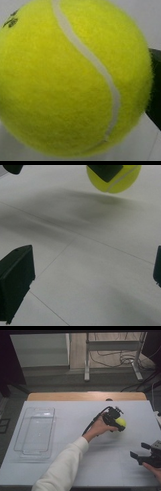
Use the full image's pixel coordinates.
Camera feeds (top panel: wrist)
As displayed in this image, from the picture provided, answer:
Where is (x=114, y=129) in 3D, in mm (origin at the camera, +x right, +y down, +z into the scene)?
(10, 15, 69)

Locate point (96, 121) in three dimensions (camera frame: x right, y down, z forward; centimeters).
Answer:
(0.4, 1.2, 6.6)

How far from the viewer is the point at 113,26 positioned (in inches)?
2.66

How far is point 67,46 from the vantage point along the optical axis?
61 mm

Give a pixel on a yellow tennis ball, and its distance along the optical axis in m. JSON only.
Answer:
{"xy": [70, 72], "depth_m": 0.061}

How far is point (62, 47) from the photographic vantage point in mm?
61

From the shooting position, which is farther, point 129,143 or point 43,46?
point 129,143

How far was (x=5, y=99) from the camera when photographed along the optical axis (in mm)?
68

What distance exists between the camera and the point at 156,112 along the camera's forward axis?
10.1cm

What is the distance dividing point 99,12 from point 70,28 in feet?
0.04

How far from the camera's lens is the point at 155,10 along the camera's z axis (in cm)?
20.2

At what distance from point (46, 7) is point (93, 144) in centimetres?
4.4

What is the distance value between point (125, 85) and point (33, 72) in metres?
0.03

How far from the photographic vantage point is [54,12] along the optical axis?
0.06 metres

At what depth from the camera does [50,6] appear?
65 mm

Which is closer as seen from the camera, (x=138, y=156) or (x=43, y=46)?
(x=43, y=46)

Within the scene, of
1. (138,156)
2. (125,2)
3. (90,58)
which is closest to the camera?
(90,58)

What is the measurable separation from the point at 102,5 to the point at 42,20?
0.79 inches
